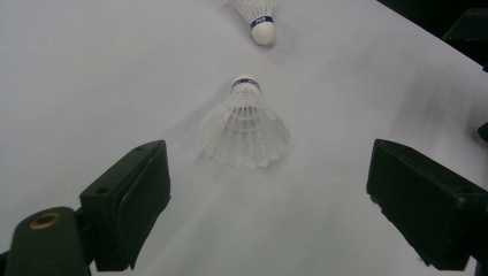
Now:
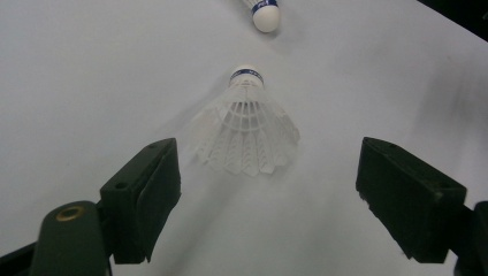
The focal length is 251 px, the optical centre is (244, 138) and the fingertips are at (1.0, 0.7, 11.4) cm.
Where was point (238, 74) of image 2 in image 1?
[239, 83]
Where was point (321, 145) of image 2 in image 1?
[310, 143]
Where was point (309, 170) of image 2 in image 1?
[299, 165]
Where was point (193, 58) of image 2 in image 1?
[199, 67]
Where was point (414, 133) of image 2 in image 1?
[392, 134]
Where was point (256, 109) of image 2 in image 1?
[254, 113]
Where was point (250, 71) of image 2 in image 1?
[249, 81]
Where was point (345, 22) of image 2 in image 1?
[334, 35]
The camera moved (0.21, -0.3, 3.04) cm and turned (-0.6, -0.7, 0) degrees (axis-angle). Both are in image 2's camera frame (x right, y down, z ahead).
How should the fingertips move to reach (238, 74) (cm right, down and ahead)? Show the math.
Match in image 1: (239, 83)
Lens distortion: small
Without the rotation = (239, 83) rotated by (0.6, 0.7, 0) degrees = (242, 80)
Shift in y = 80 - 74 = 6 px, too small to triangulate
Estimated depth ≈ 17.8 cm
Right of the camera = (x - centre x) * depth / focal length = (238 - 244) * 17.8 / 251 = -0.4 cm
Down from the camera = (y - centre y) * depth / focal length = (74 - 138) * 17.8 / 251 = -4.5 cm
From the fingertips = (right, down, depth) - fingertips = (-0.4, -4.5, 17.8) - (1.0, 0.7, 11.4) = (-1.4, -5.2, 6.4) cm
If I closed now, would that point be between the fingertips? no
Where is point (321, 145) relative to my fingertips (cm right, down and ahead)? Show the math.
Match in image 1: (310, 143)
Lens distortion: small
Without the rotation = (310, 143) rotated by (0.6, 0.7, 0) degrees = (313, 140)
Shift in x = 313 - 321 = -8 px, too small to triangulate
Estimated depth ≈ 19.4 cm
Right of the camera = (x - centre x) * depth / focal length = (321 - 244) * 19.4 / 251 = 6.0 cm
Down from the camera = (y - centre y) * depth / focal length = (145 - 138) * 19.4 / 251 = 0.5 cm
From the fingertips = (right, down, depth) - fingertips = (6.0, 0.5, 19.4) - (1.0, 0.7, 11.4) = (5.0, -0.2, 8.0) cm
If I closed now, would that point be between the fingertips? no
